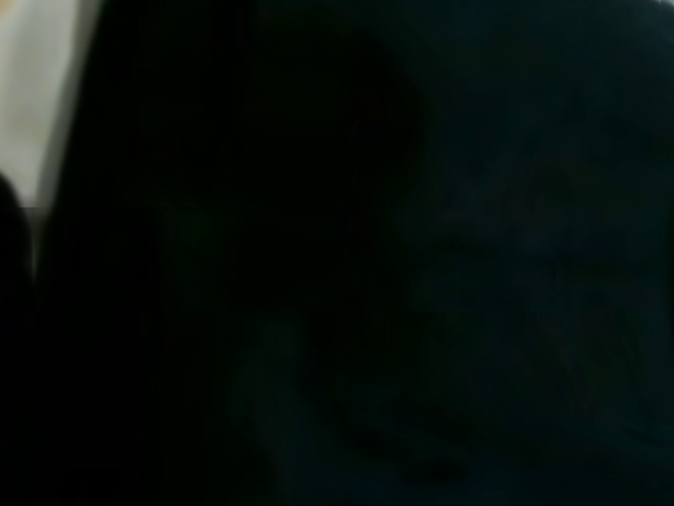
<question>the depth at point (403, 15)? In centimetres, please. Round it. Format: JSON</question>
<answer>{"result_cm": 13}</answer>
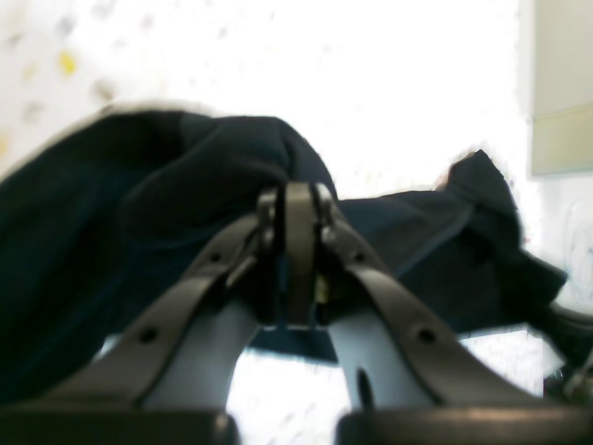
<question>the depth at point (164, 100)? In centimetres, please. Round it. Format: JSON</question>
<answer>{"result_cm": 23}</answer>
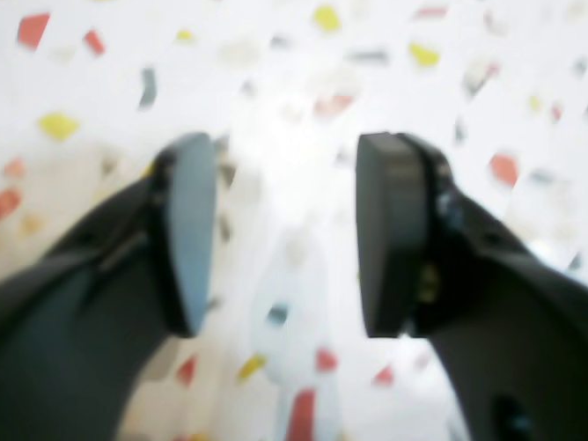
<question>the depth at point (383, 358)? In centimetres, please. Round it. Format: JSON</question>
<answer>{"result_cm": 16}</answer>
